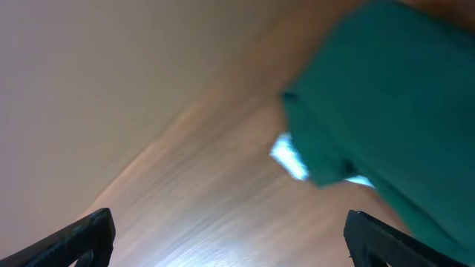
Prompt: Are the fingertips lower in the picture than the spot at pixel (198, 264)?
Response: No.

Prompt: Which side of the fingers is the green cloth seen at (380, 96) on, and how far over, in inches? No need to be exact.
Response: Right by 6 in.

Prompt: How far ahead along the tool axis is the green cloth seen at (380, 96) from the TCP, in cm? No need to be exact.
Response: ~17 cm.

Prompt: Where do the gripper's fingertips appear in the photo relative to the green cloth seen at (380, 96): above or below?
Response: Below.

